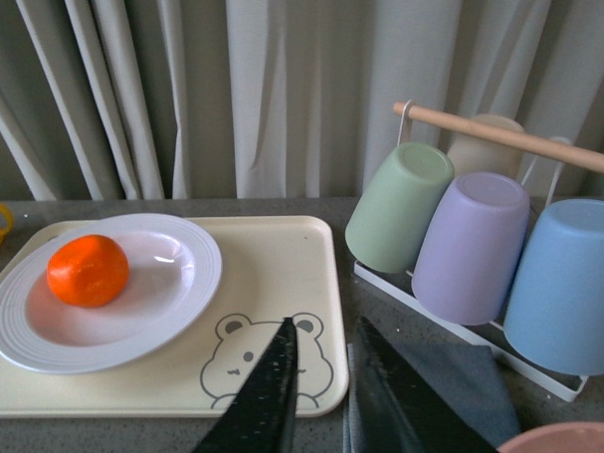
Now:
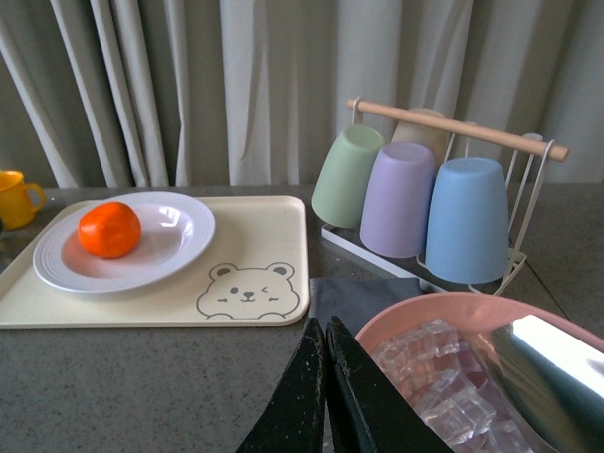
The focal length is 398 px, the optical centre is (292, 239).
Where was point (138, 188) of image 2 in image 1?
[128, 202]
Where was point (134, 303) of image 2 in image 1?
[120, 376]
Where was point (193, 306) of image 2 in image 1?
[196, 381]
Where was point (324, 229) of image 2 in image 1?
[358, 264]
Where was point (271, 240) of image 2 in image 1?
[291, 278]
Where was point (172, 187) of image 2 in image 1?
[168, 200]
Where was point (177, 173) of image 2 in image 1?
[174, 183]
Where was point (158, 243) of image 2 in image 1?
[151, 283]
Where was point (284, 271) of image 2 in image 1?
[310, 326]
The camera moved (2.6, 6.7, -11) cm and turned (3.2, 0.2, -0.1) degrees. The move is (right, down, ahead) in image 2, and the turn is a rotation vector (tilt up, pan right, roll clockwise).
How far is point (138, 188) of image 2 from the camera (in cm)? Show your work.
Same point in image 1: (128, 202)
Lens distortion: small
Without the rotation = (128, 202) rotated by (-3.2, -0.2, 0.1) degrees = (127, 224)
Parallax in y = 224 − 188 = 36 px
Pixels from centre = 224 − 239 = -15 px
Depth = (focal length × move down − pixels from centre × move ahead) / parallax = (398 × 6.7 − (-15) × (-11)) / 36 = (2666.6 − 165) / 36 = 2501.6 / 36 = 69.5 cm
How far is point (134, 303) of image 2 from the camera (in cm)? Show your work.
Same point in image 1: (120, 376)
Lens distortion: small
Without the rotation = (120, 376) rotated by (-3.2, -0.2, 0.1) degrees = (114, 401)
Parallax in y = 401 − 303 = 98 px
Pixels from centre = 401 − 239 = 162 px
Depth = (focal length × move down − pixels from centre × move ahead) / parallax = (398 × 6.7 − 162 × (-11)) / 98 = (2666.6 − (-1782)) / 98 = 4448.6 / 98 = 45.4 cm
